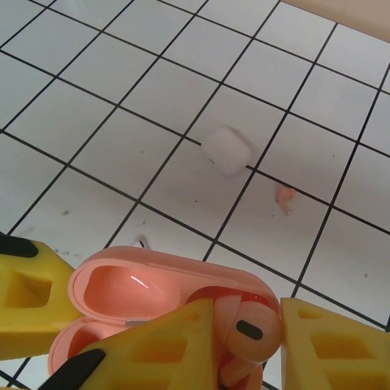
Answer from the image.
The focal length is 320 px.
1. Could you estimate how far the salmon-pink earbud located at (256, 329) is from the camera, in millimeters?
Approx. 82mm.
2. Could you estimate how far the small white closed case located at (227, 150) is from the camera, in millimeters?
Approx. 380mm.
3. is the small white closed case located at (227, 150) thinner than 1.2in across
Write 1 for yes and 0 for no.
0
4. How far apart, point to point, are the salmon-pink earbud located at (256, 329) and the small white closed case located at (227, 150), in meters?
Approx. 0.311m.
